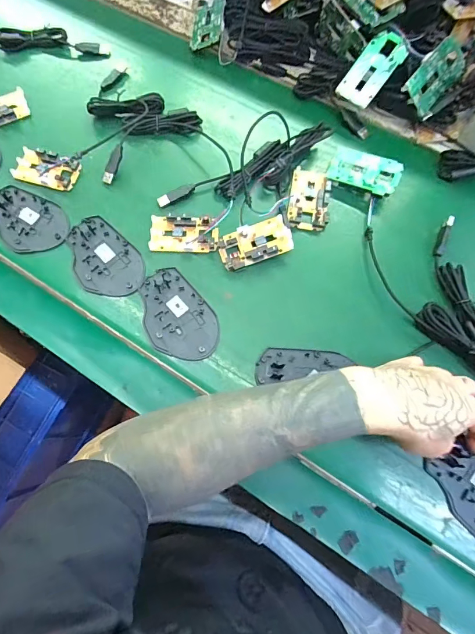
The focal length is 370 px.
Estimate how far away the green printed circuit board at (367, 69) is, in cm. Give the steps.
Endpoints: (399, 35), (347, 101)
Actual size ≈ 10.2 cm
Size in pixels = √((399 - 347)² + (101 - 35)²) = 84 px
Depth = focal length × actual size / size in pixels = 370 × 10.2 / 84 = 44.9 cm
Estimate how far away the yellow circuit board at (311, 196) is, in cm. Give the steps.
Endpoints: (308, 170), (308, 231)
Actual size ≈ 7.2 cm
Size in pixels = 231 - 170 = 61 px
Depth = focal length × actual size / size in pixels = 370 × 7.2 / 61 = 43.7 cm
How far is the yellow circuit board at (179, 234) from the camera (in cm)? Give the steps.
Endpoints: (149, 233), (219, 235)
Actual size ≈ 8.1 cm
Size in pixels = √((219 - 149)² + (235 - 233)²) = 70 px
Depth = focal length × actual size / size in pixels = 370 × 8.1 / 70 = 42.8 cm
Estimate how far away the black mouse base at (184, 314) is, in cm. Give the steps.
Endpoints: (175, 268), (175, 358)
Actual size ≈ 9.8 cm
Size in pixels = 358 - 268 = 90 px
Depth = focal length × actual size / size in pixels = 370 × 9.8 / 90 = 40.3 cm
